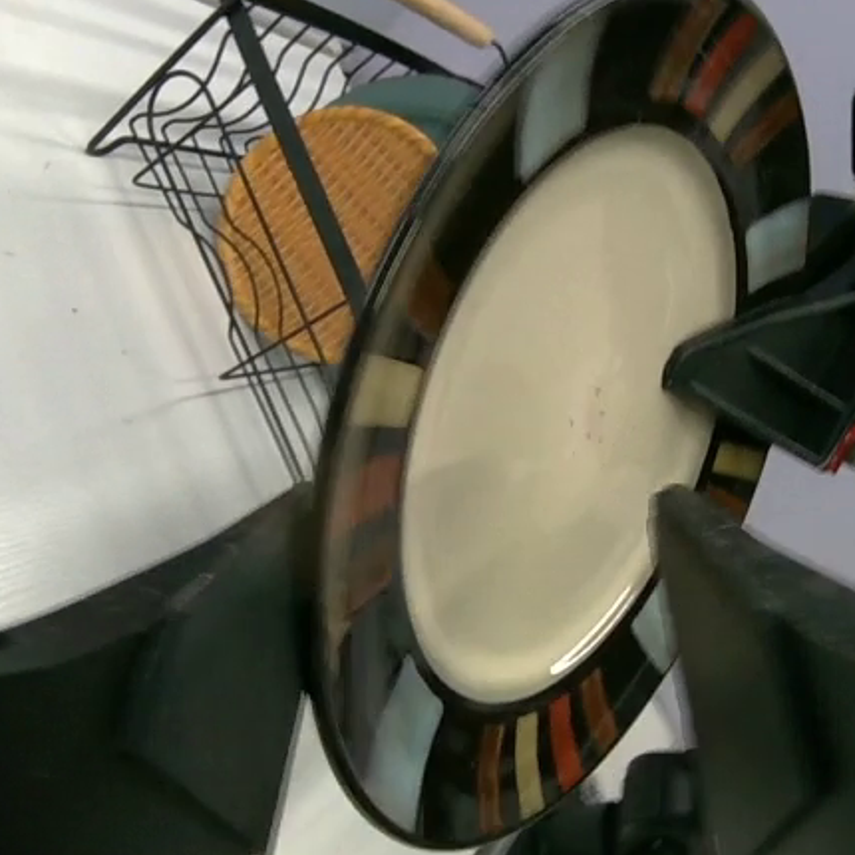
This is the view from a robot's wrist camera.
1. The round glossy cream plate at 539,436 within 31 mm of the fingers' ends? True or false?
False
